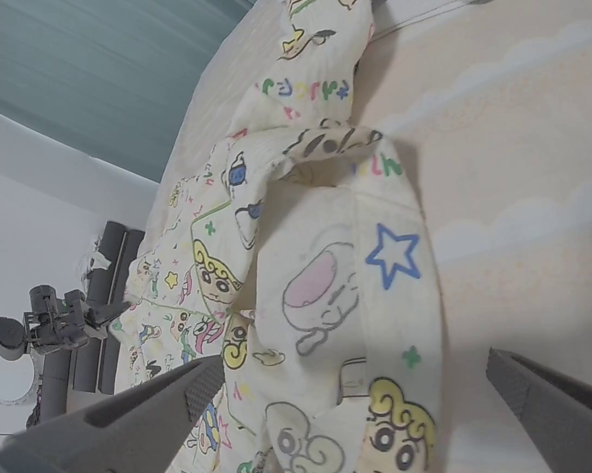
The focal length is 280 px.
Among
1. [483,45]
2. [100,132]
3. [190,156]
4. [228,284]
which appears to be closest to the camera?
[483,45]

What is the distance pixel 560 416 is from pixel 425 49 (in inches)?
7.52

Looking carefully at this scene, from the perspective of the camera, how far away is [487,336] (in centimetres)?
8.2

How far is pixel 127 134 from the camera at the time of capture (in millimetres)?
1852

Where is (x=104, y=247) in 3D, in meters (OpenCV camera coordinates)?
(-1.416, 0.097, 1.925)

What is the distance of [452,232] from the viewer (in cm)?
10.4

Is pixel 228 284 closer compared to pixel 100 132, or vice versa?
pixel 228 284

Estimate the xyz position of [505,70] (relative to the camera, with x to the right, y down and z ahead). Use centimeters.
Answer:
(9.6, -7.9, 9.6)

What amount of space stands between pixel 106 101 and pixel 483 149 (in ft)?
7.096

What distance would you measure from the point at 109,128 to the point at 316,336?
229.8 centimetres

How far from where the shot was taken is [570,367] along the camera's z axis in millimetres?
57

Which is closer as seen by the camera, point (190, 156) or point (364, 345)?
point (364, 345)

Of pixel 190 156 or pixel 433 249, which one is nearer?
pixel 433 249

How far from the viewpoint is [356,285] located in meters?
0.114

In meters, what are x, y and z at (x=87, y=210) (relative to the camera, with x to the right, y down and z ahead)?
(-1.571, -0.172, 1.907)

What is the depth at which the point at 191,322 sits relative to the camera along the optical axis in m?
0.278

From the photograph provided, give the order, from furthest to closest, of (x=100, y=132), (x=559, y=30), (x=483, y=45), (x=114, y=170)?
(x=114, y=170), (x=100, y=132), (x=483, y=45), (x=559, y=30)

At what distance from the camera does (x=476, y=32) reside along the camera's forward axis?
114mm

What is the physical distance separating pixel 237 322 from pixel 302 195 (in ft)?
0.344

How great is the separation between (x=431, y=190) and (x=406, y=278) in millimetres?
42

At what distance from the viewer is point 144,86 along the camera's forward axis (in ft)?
4.986

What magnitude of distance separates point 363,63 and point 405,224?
147 millimetres

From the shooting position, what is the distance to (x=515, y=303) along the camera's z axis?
0.077 metres
